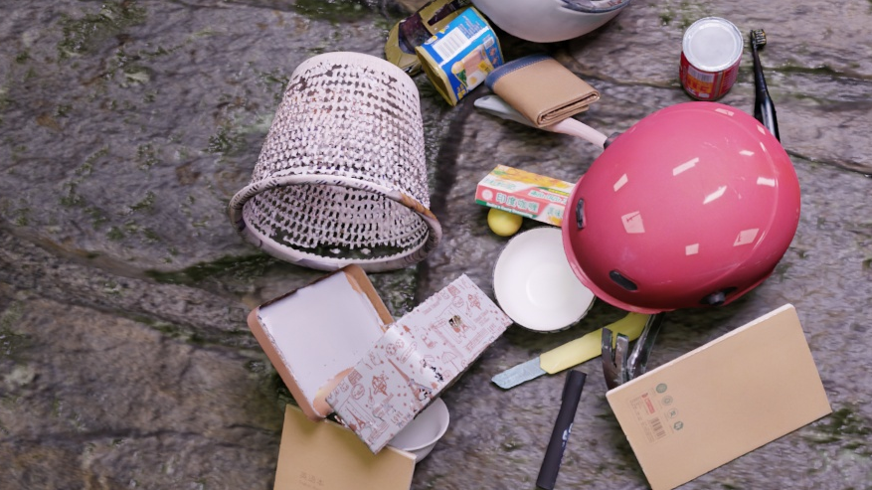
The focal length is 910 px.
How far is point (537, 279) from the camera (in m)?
0.98
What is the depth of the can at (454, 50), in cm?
107.9
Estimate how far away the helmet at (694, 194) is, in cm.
89.5
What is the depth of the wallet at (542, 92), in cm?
105.5
